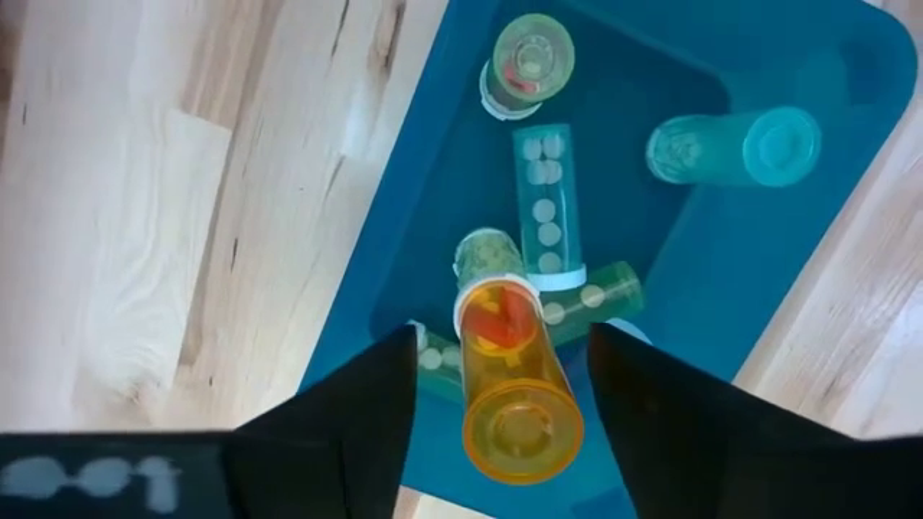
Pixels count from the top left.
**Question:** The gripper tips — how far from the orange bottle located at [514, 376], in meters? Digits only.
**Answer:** 0.023

